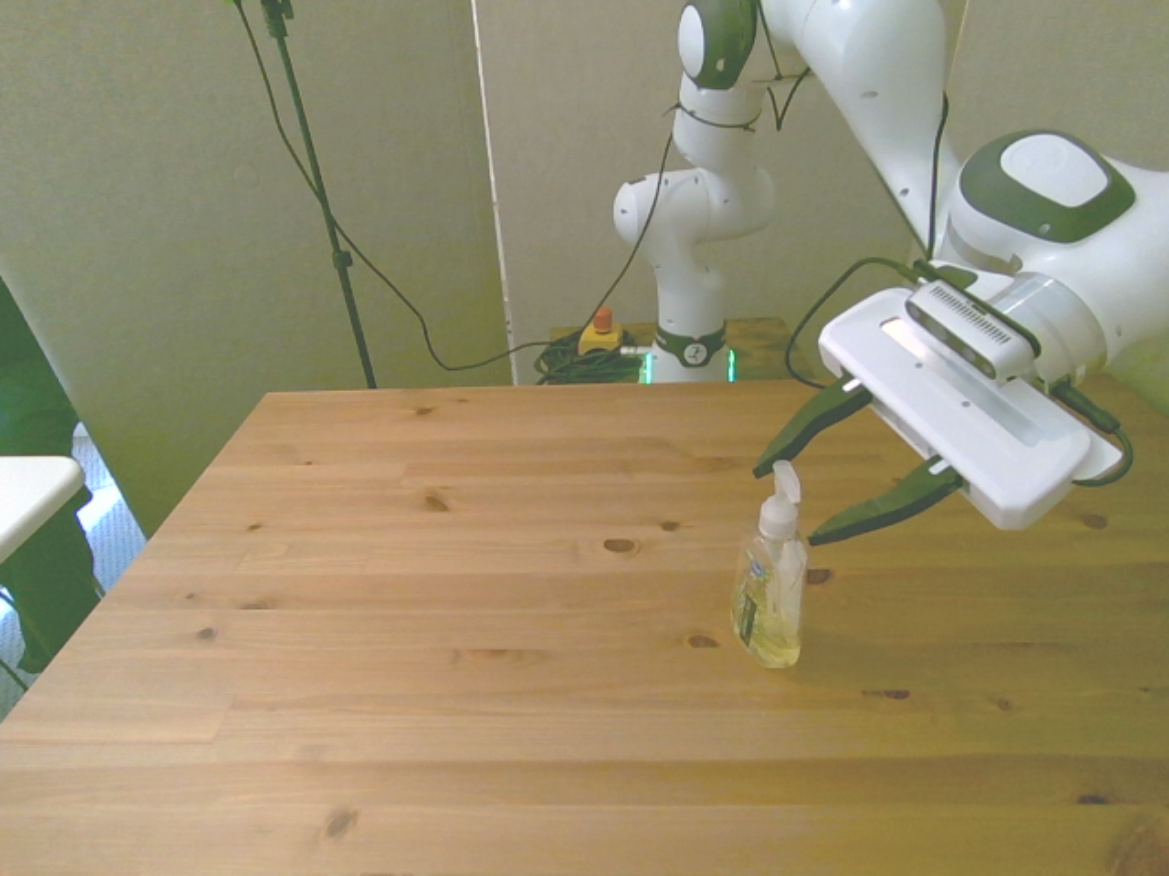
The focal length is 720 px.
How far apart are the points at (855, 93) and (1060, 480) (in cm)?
39.7
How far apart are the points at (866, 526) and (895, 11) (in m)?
0.435
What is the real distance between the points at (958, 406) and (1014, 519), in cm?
8.1
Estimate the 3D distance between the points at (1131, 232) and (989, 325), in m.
0.101
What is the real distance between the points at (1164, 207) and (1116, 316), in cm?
7.9
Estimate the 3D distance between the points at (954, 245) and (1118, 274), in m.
0.117
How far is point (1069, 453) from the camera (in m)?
0.428
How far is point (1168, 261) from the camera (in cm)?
44.9
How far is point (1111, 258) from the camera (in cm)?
45.8
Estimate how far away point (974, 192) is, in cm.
50.6
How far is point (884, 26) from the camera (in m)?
0.599
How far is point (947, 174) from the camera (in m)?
0.645
